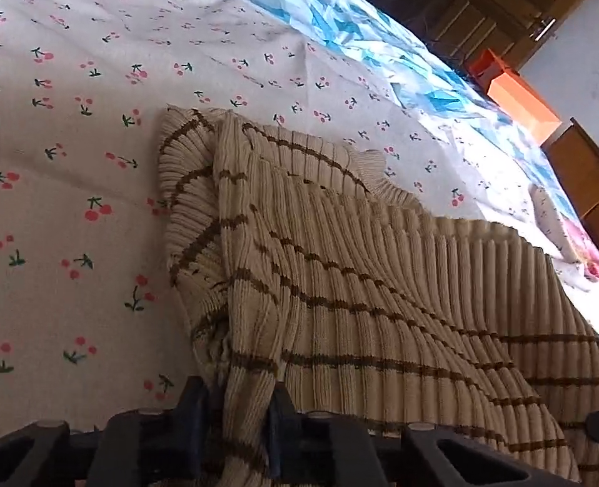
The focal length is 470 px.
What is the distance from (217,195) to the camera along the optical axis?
206mm

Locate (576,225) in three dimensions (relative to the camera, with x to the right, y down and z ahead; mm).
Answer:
(601, -50, 880)

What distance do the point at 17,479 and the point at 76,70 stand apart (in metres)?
0.259

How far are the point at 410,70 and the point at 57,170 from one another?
0.672 m

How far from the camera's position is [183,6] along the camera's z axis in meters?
0.433

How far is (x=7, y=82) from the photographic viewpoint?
8.34 inches

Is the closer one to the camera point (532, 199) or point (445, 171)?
point (445, 171)

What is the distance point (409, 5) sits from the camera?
3.565m

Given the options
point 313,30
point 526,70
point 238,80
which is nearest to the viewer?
point 238,80

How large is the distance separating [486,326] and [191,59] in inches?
11.10

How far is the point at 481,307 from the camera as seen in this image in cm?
26.9

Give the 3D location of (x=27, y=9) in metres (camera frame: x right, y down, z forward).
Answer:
(-0.191, -0.179, 0.269)

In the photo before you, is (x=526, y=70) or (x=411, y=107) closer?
(x=411, y=107)

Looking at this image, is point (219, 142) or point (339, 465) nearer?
point (339, 465)

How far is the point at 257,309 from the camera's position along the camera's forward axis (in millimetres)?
155

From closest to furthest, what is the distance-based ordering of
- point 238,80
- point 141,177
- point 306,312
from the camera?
point 306,312 < point 141,177 < point 238,80

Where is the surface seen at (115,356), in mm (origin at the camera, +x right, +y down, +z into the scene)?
(-69, 42, 164)

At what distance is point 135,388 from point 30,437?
0.281 ft

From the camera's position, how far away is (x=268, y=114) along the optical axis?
1.149 feet

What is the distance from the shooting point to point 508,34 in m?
2.402

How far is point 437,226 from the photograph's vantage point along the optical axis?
29.4 cm

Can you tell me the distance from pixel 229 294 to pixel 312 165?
17.6 cm

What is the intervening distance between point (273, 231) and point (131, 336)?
8.7 cm
